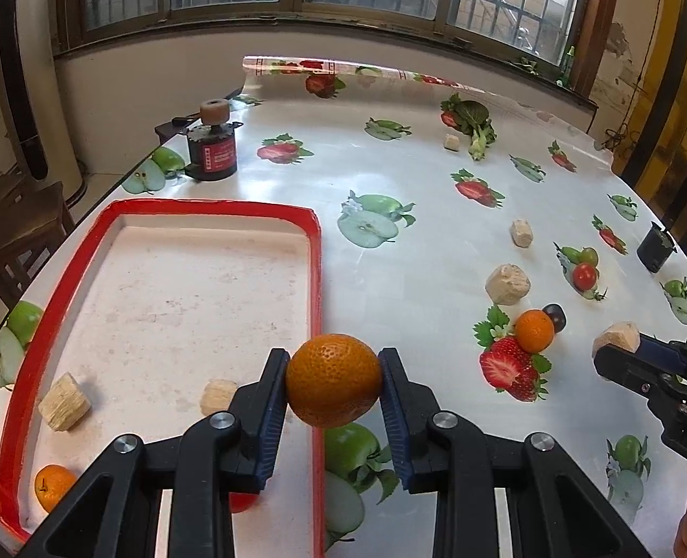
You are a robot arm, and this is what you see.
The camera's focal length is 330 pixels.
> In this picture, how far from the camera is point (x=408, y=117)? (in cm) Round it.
Its depth is about 56 centimetres.
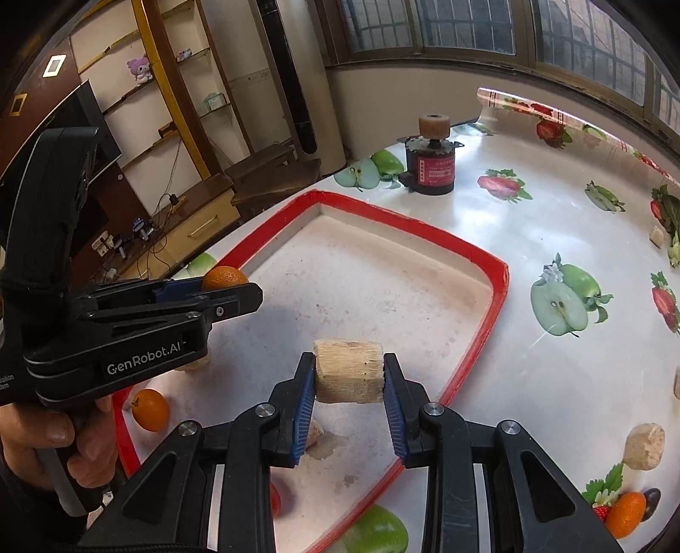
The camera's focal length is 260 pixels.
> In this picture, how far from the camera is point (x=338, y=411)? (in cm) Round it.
Its depth is about 15 centimetres.
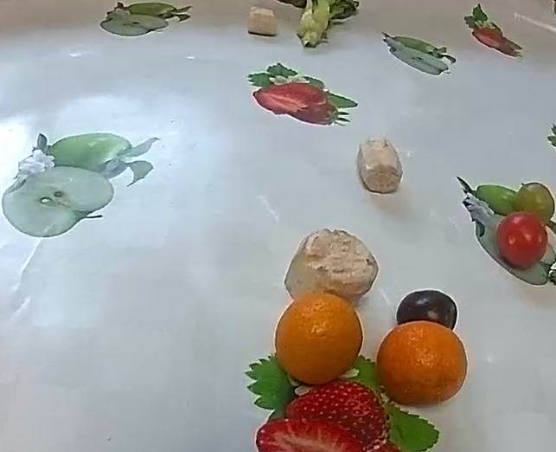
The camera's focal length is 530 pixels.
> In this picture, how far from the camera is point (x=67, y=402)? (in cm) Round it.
Its depth is about 18 centimetres.
